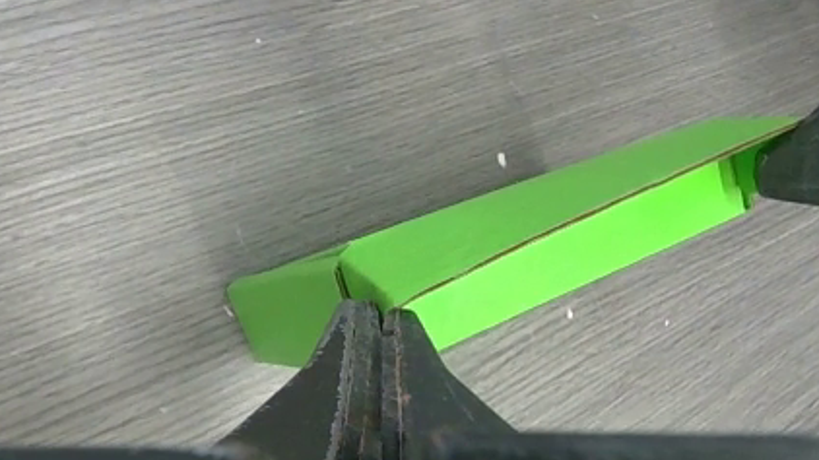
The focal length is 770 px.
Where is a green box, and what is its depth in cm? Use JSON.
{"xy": [491, 257], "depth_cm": 15.0}
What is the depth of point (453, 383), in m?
0.10
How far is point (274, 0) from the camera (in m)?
0.24
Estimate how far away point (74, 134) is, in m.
0.21
